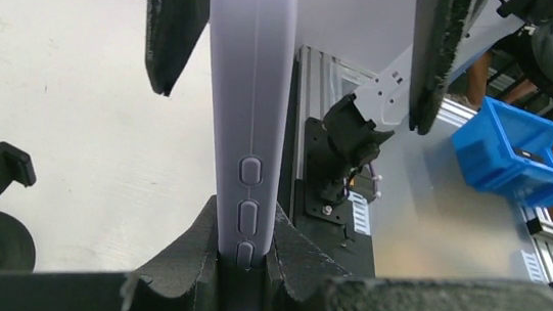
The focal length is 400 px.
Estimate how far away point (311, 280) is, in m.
0.073
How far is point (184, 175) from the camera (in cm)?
55.2
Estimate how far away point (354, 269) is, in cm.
56.7
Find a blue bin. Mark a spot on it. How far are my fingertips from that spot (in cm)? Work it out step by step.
Where the fingertips would meet: at (242, 203), depth ≈ 14.9 cm
Blue bin: at (511, 150), depth ≈ 70.8 cm
Ahead = object depth - fingertip depth = 70.8 - 14.9 = 55.9 cm
Right of the fingertips ≈ 47.3 cm
Down from the fingertips ≈ -2.8 cm
Total distance = √(ahead² + right² + down²) = √(55.9² + 47.3² + (-2.8)²) = 73.3 cm
